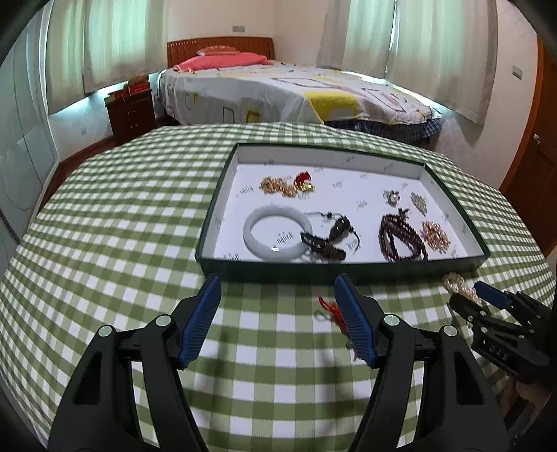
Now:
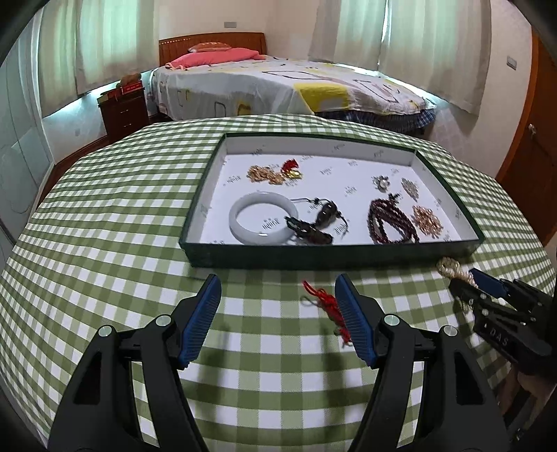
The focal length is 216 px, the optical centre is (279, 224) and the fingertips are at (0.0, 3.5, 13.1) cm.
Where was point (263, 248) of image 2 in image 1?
[278, 264]
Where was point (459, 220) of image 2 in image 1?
[466, 235]
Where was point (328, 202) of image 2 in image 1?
[341, 217]
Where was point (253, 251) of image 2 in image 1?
[268, 266]
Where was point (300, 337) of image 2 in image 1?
[313, 350]
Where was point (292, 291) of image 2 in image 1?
[306, 306]
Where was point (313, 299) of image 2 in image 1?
[327, 314]
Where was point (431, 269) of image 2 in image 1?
[437, 284]
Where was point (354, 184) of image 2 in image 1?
[365, 198]
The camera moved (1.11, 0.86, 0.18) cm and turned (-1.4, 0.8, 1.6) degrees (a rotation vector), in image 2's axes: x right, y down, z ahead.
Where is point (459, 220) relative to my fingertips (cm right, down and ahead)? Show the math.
Match in image 1: (466, 235)
Lens distortion: too large to triangulate
Depth ≈ 21.7 cm
Right of the camera ≈ 24.7 cm
Down from the camera ≈ -0.6 cm
From the fingertips = (right, down, depth) - fingertips = (24.7, -0.6, 21.7) - (0.0, 3.5, 13.1) = (24.7, -4.1, 8.6) cm
Between the fingers? no
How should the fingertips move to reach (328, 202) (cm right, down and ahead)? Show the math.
Match in image 1: (341, 217)
Lens distortion: small
Corrected for the turn = (341, 217) rotated by (1.4, -0.8, -1.6) degrees = (338, 210)
Disparity in x = 338 - 328 = 10 px
Pixels from centre = 338 - 279 = 59 px
Depth = (focal length × move right - pixels from centre × move ahead) / disparity = (216 × 1.11 - 59 × 0.18) / 10 = (239.76 - 10.62) / 10 = 229.14 / 10 = 22.9 cm
Right of the camera ≈ 5.4 cm
Down from the camera ≈ -2.4 cm
From the fingertips = (right, down, depth) - fingertips = (5.4, -2.4, 22.9) - (0.0, 3.5, 13.1) = (5.4, -5.9, 9.8) cm
Between the fingers? no
